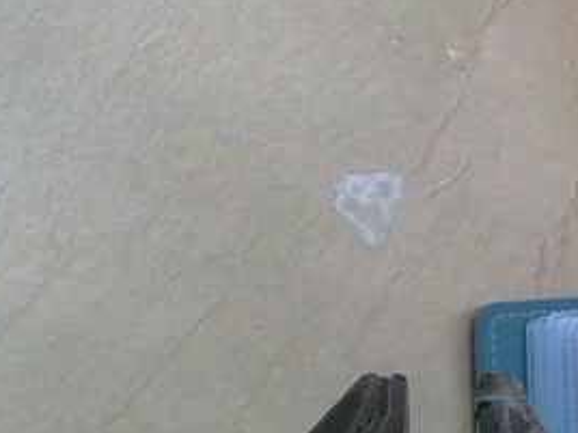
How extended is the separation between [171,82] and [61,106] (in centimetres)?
2.2

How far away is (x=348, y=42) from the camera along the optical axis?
21.4 centimetres

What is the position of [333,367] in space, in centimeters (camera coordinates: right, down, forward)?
(1.0, 3.4, 20.9)

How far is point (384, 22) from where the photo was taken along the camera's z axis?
216 millimetres

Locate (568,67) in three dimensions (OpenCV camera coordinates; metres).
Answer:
(0.070, -0.038, 0.227)

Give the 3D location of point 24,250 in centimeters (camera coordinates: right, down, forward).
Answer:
(-5.0, 0.7, 19.6)

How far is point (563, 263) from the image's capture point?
224mm

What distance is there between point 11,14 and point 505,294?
0.402 ft

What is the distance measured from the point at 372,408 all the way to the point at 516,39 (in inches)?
5.15

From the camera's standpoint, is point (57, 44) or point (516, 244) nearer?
point (57, 44)

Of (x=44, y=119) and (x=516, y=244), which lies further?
(x=516, y=244)

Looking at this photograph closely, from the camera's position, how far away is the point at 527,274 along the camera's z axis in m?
0.22

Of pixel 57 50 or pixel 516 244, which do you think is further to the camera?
pixel 516 244

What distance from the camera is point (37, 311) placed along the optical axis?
0.20 meters

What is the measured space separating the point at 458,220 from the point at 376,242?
2.1 centimetres

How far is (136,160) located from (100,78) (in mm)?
18

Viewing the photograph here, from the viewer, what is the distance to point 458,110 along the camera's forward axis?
0.22 metres

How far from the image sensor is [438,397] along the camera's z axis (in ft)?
0.70

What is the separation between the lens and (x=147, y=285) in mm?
201

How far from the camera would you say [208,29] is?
20.6cm

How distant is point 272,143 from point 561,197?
73 mm
